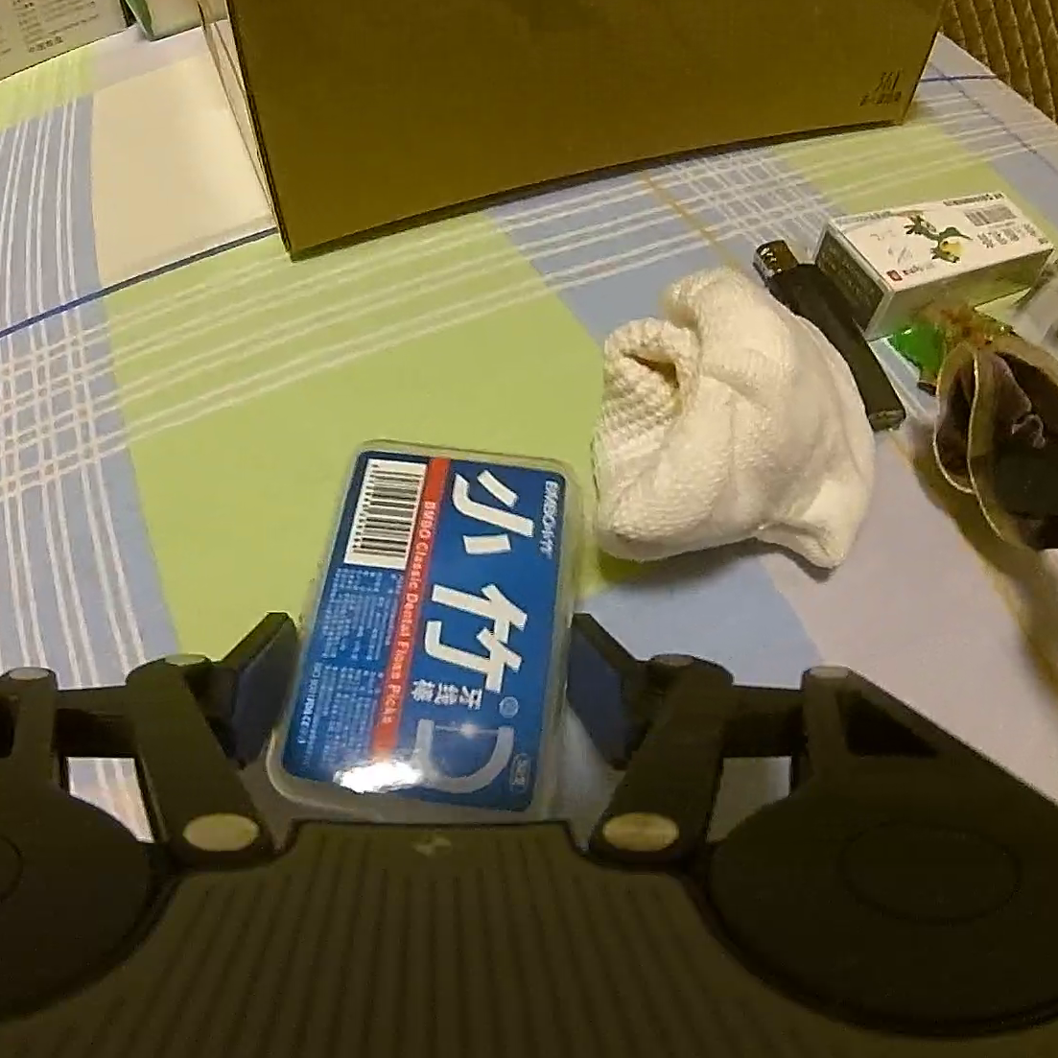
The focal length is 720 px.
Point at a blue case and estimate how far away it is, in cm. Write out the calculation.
Position in the image: (432, 657)
Endpoints: (310, 622), (563, 651)
Apparent span = sqrt((563 - 310)^2 + (651 - 622)^2) = 255 px
True span ≈ 5.0 cm
Distance = focal length * true span / apparent span = 720 * 5.0 / 255 = 14.1 cm
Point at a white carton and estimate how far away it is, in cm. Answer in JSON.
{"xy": [970, 250], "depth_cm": 21.0}
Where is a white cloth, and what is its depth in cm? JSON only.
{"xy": [736, 428], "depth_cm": 14.1}
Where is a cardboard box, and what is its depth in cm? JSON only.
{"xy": [453, 25], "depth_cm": 18.9}
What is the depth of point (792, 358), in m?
0.143
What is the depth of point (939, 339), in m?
0.204
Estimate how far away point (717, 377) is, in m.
0.143
